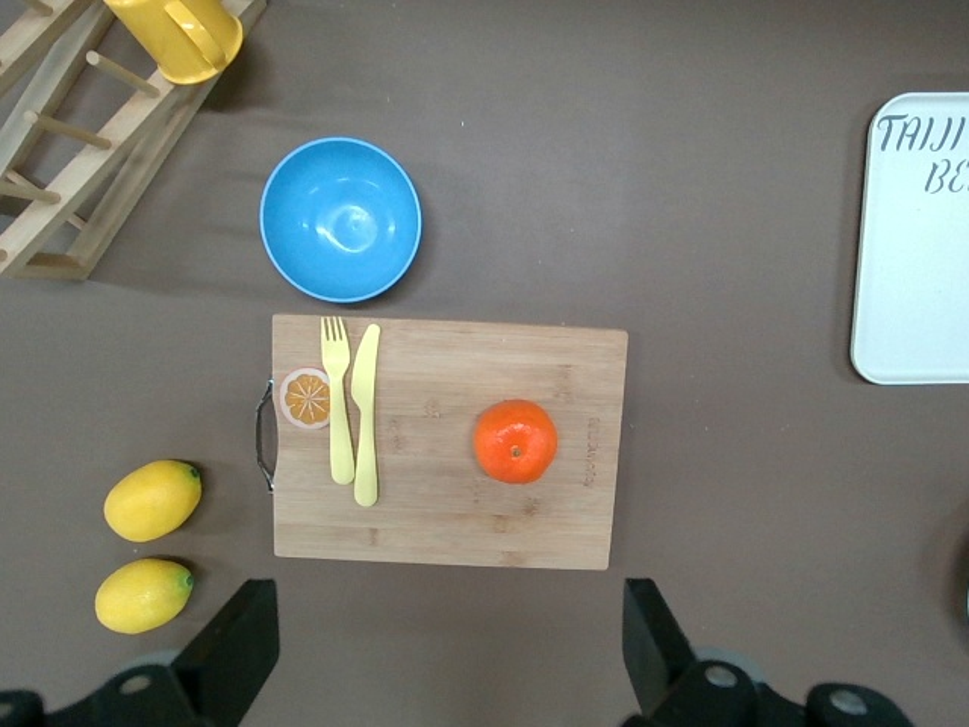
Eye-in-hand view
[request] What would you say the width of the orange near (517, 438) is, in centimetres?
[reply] About 7.0 cm
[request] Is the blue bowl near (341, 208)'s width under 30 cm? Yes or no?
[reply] Yes
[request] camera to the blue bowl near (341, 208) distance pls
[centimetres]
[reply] About 52.1 cm
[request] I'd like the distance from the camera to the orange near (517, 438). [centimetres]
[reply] About 49.6 cm
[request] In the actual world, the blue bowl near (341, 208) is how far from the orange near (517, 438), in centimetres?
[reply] About 25.6 cm
